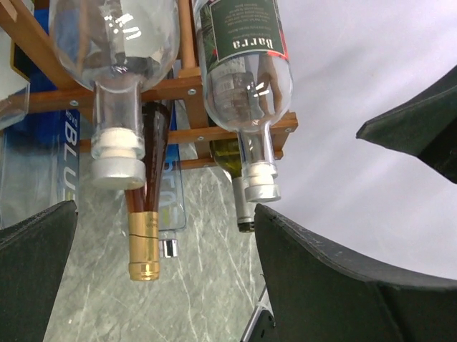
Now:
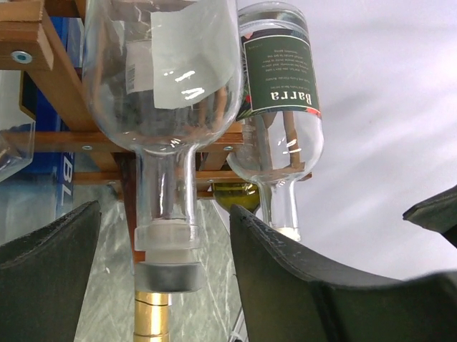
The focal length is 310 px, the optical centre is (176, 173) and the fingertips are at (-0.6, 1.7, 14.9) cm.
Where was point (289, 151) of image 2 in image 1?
[257, 93]
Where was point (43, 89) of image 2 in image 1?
[23, 48]
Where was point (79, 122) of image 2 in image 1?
[62, 80]
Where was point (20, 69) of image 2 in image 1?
out of view
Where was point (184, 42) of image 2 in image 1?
out of view
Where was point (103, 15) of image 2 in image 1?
out of view
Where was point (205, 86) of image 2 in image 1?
[141, 28]
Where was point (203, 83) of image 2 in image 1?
[140, 26]
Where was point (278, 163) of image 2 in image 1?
[251, 108]
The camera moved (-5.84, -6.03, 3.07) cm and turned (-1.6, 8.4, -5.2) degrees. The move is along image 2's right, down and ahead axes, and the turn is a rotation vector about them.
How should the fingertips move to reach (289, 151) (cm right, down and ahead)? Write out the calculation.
Same point in image 1: (257, 93)
Lens distortion: small
With the camera's turn undone = (257, 93) rotated by (1.6, -8.4, 5.2) degrees = (217, 92)
Disparity in x = 217 − 289 = -72 px
Pixels from centre = 217 − 176 = 41 px
Depth = (focal length × move right − pixels from centre × move ahead) / disparity = (310 × (-5.84) − 41 × 3.07) / (-72) = (-1810.4 − 125.87) / (-72) = -1936.27 / (-72) = 26.9 cm
Right of the camera = (x − centre x) × depth / focal length = (289 − 176) × 26.9 / 310 = 9.8 cm
Down from the camera = (y − centre y) × depth / focal length = (151 − 173) × 26.9 / 310 = -1.9 cm
Offset = (right, down, depth) − fingertips = (9.8, -1.9, 26.9) − (-0.6, 1.7, 14.9) = (10.4, -3.6, 12.0) cm
If I closed now, would that point be between the fingertips? no
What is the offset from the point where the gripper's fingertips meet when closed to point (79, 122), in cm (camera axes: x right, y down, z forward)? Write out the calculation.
Same point in image 1: (62, 80)
Lens distortion: small
With the camera's turn undone = (62, 80) rotated by (1.6, -8.4, 5.2) degrees = (16, 51)
Disparity in y = 51 − 122 = -71 px
Pixels from centre = 51 − 173 = -122 px
Depth = (focal length × move down − pixels from centre × move ahead) / disparity = (310 × (-6.03) − (-122) × 3.07) / (-71) = (-1869.3 − (-374.54)) / (-71) = -1494.76 / (-71) = 21.1 cm
Right of the camera = (x − centre x) × depth / focal length = (79 − 176) × 21.1 / 310 = -6.6 cm
Down from the camera = (y − centre y) × depth / focal length = (122 − 173) × 21.1 / 310 = -3.5 cm
Offset = (right, down, depth) − fingertips = (-6.6, -3.5, 21.1) − (-0.6, 1.7, 14.9) = (-6.0, -5.2, 6.2) cm
If I closed now, would that point be between the fingertips? no
